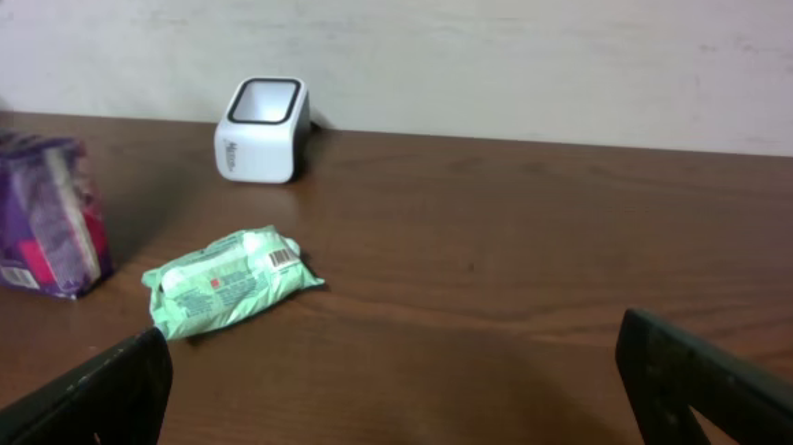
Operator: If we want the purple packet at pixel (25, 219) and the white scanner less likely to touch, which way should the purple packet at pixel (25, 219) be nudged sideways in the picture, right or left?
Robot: left
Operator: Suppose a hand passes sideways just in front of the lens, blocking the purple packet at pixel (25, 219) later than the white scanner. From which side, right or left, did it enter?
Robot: right
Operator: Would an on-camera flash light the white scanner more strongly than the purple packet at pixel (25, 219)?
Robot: no
